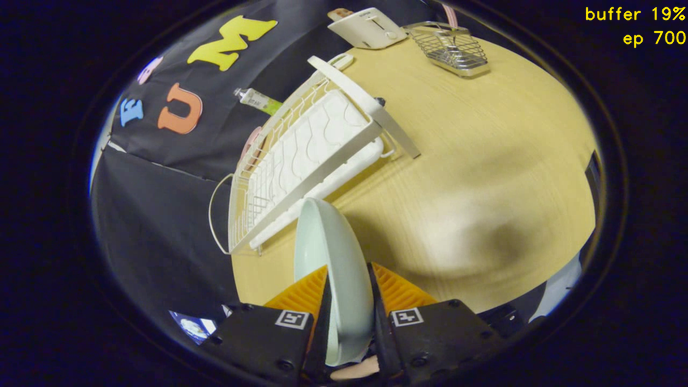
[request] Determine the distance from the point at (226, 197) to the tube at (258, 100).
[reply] About 707 mm
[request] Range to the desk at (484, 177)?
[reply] About 123 mm
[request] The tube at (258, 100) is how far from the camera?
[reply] About 395 mm
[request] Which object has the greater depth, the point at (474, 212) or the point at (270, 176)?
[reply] The point at (270, 176)
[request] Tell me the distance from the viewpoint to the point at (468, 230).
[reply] About 121 mm
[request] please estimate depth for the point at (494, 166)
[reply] About 117 mm
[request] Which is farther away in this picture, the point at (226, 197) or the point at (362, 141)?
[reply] The point at (226, 197)
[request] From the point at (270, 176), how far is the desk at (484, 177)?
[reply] About 410 mm
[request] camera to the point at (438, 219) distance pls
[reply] About 142 mm
